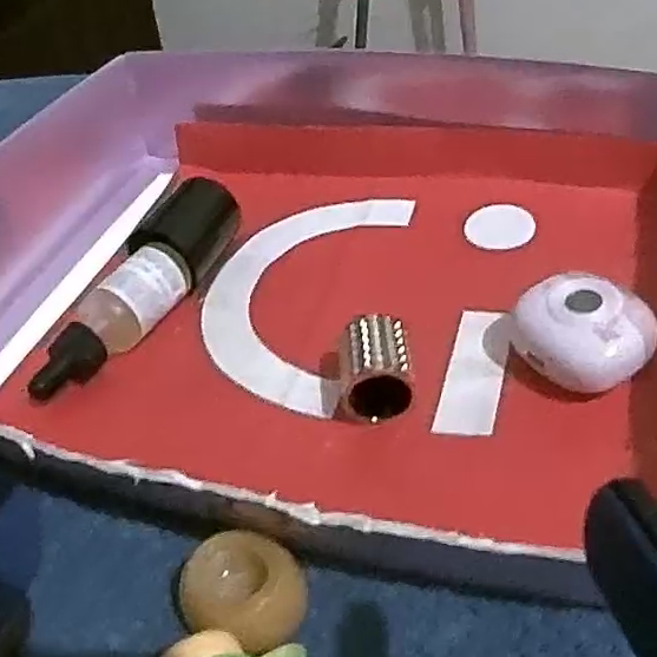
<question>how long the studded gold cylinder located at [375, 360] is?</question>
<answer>I make the studded gold cylinder located at [375, 360] about 3.7 centimeters.</answer>
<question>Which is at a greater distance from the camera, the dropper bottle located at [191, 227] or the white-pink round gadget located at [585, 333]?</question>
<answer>The dropper bottle is deeper.</answer>
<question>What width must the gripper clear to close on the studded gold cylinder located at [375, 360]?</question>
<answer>Close to 2.4 centimeters.</answer>
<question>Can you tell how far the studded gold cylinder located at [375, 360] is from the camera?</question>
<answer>23.6 centimeters.</answer>
